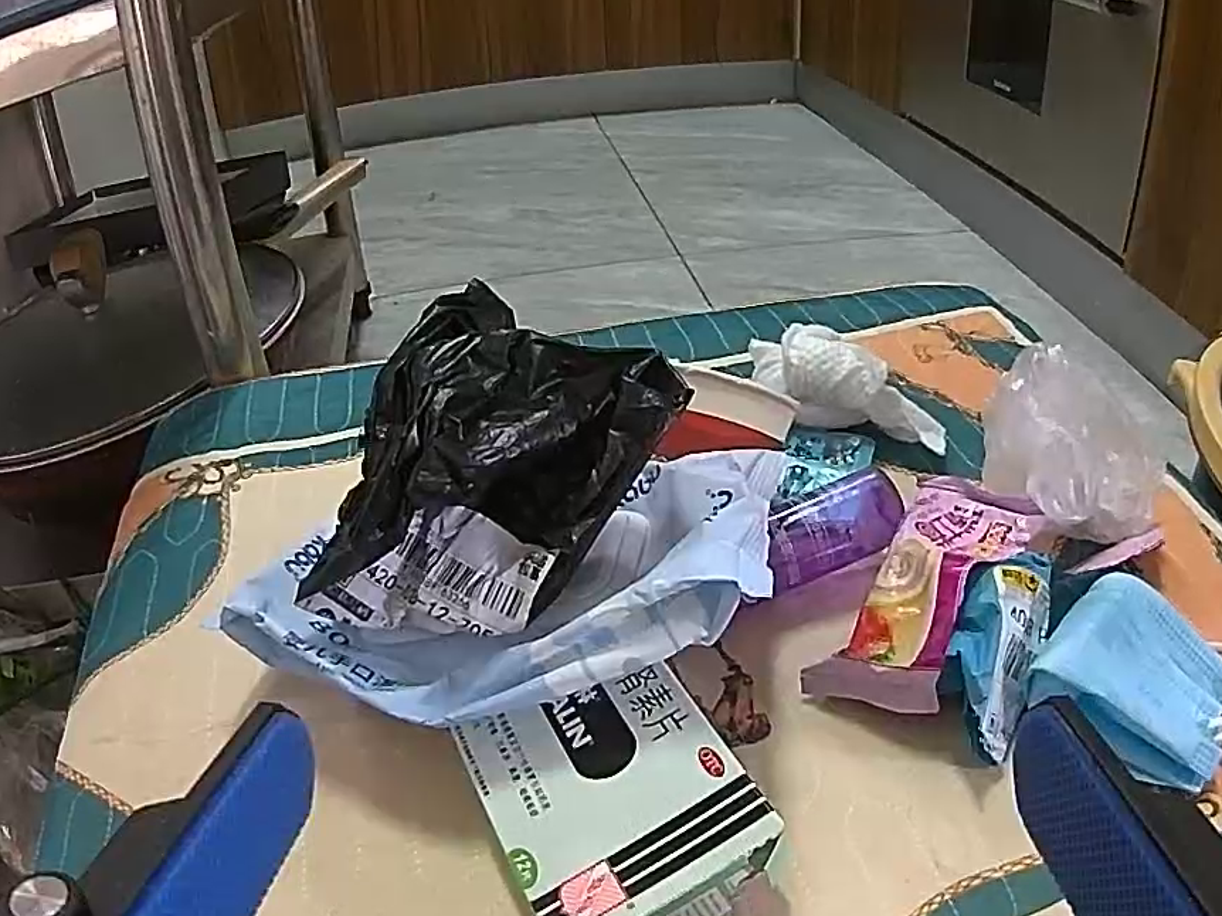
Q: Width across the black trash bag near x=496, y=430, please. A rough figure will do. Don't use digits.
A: eight centimetres
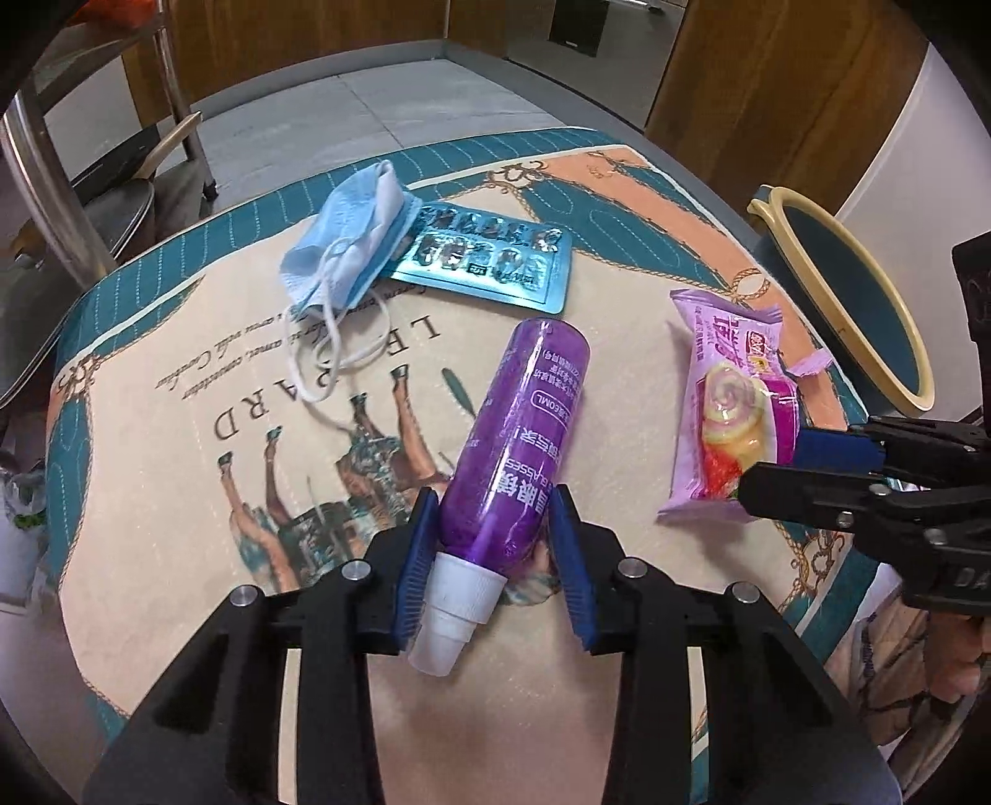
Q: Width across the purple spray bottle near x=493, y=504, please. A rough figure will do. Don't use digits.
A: three centimetres
